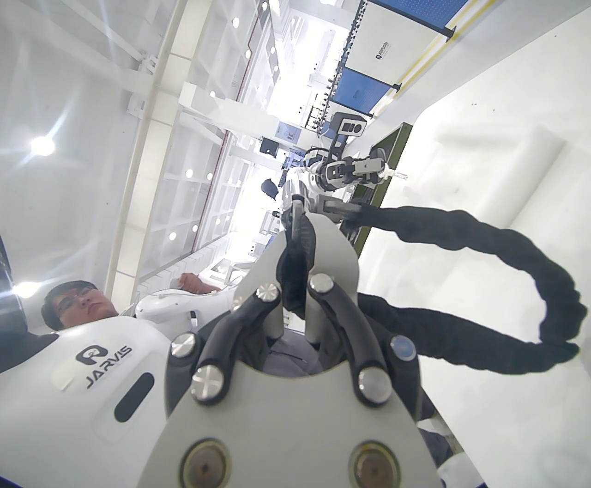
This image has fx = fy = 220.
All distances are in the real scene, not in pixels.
pixel (291, 217) → pixel (148, 277) length: 6.54 m.
larger camera distance pixel (112, 214) or pixel (95, 97): Pixel (112, 214).
farther object (pixel (113, 124) | pixel (291, 217)): Pixel (113, 124).
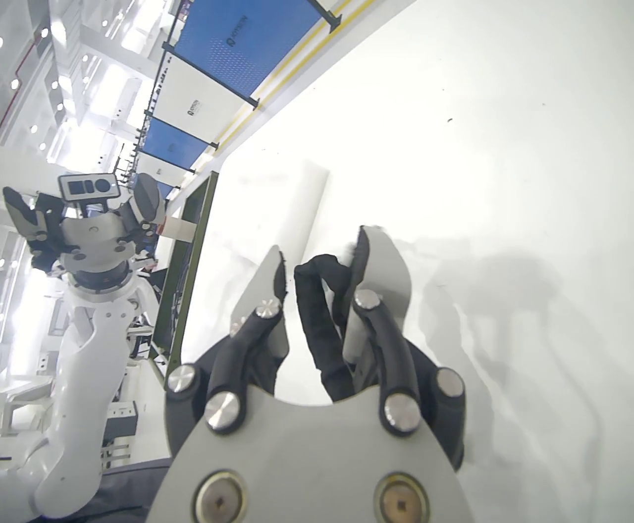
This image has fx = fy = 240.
pixel (304, 143) → pixel (190, 144) length: 4.29 m.
larger camera distance pixel (105, 164) or pixel (267, 15): Pixel (105, 164).
farther object (pixel (84, 268) | pixel (190, 144)): Pixel (190, 144).
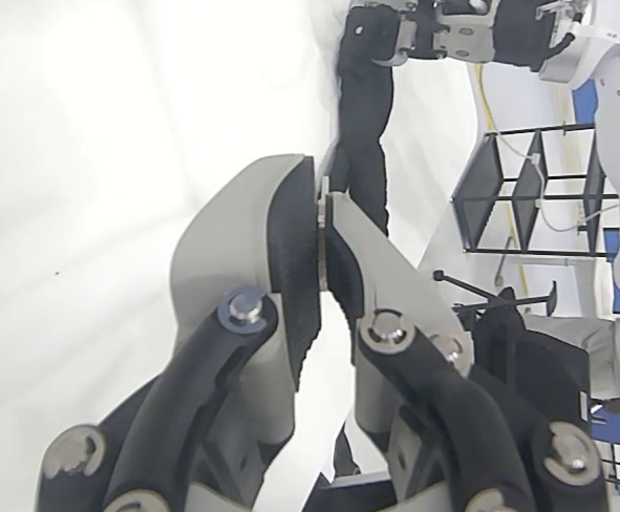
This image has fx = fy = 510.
pixel (91, 428) → pixel (393, 386) length: 0.05 m.
larger camera distance pixel (93, 11) or pixel (215, 106): Pixel (215, 106).
farther object (pixel (91, 428) | pixel (109, 283)): Pixel (109, 283).
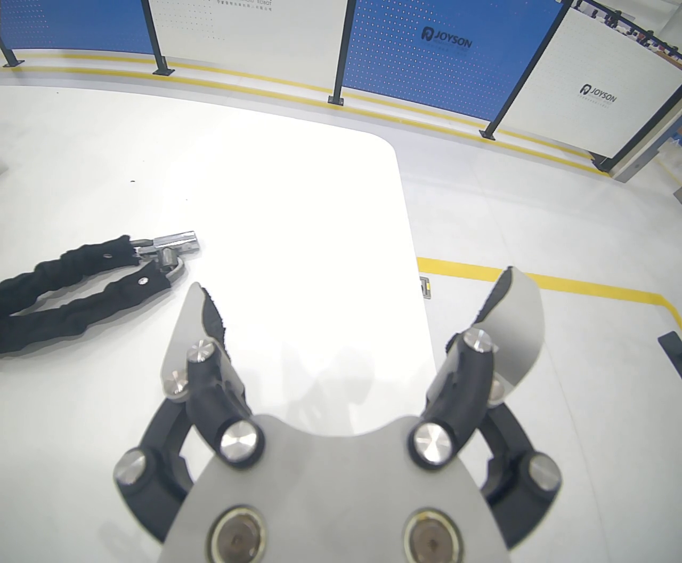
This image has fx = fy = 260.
pixel (427, 181) → pixel (357, 142) length: 1.52 m.
larger camera distance pixel (490, 312) or pixel (98, 314): Pixel (98, 314).
farther object (pixel (321, 260) | pixel (191, 403)): Pixel (321, 260).
